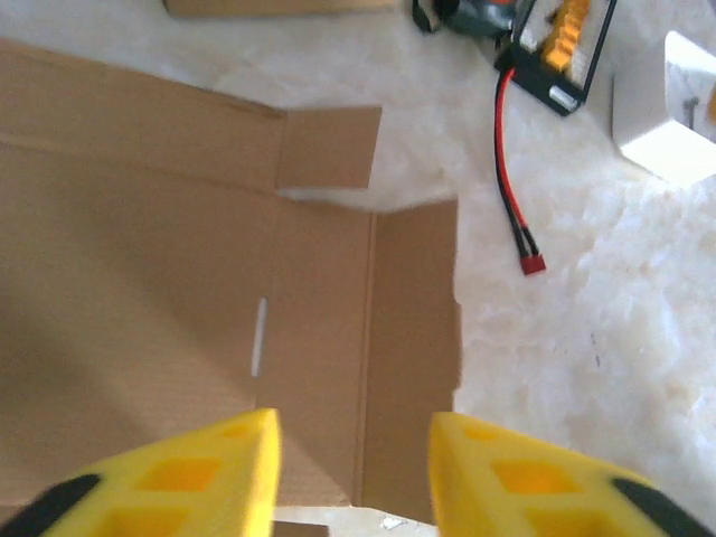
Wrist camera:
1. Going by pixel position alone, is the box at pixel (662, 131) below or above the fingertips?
In the 2D image, the box at pixel (662, 131) is above the fingertips.
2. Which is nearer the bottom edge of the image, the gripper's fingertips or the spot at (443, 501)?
The spot at (443, 501) is nearer the bottom of the image than the gripper's fingertips.
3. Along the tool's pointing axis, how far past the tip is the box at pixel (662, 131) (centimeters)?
24.7 cm along the approach axis.
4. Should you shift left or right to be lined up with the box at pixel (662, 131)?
Going by the photo, right.
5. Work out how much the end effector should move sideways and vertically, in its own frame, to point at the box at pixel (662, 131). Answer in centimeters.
You'd move 21.4 cm to the right and 2.7 cm up.
